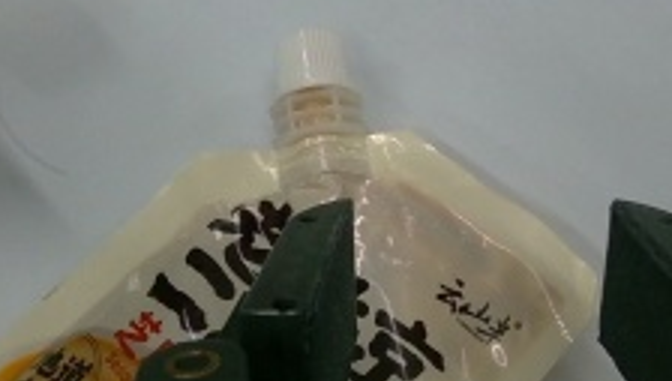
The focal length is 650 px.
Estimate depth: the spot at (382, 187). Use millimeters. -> 150
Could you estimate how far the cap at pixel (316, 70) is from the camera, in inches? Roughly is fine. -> 7
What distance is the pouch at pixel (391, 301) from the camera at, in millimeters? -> 137
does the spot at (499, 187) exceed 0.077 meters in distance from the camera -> yes
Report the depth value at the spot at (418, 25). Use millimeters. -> 180
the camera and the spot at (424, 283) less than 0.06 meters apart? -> no
